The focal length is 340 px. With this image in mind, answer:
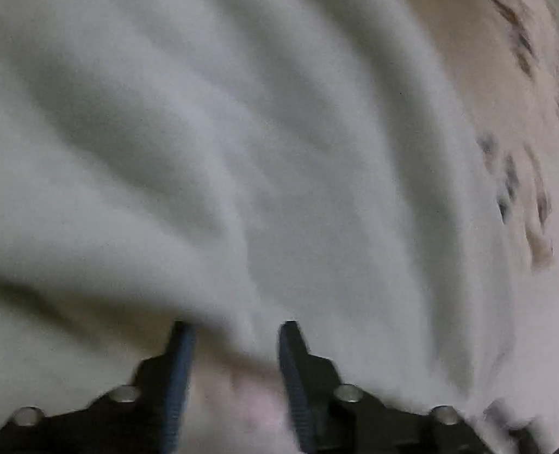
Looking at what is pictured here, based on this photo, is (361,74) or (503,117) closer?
(361,74)

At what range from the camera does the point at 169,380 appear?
0.078m

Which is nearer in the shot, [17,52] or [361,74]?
[17,52]

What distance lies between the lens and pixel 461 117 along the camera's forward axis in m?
0.284

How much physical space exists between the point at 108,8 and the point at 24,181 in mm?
99

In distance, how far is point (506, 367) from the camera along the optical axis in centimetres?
39.3

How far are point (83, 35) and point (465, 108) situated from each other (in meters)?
0.330

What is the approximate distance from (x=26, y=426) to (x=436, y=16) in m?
0.393

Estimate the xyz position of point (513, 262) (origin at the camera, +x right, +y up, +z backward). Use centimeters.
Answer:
(35.4, -4.7, -40.9)

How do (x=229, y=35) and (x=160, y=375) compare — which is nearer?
(x=160, y=375)

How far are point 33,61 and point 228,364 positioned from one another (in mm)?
200

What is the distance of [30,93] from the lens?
122 millimetres

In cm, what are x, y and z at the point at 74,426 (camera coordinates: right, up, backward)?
(-4.7, -4.8, -5.8)

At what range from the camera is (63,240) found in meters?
0.125

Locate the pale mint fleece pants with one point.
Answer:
(132, 102)

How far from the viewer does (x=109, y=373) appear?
5.87 inches

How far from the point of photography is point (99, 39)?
12.9 centimetres

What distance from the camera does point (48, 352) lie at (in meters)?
0.133
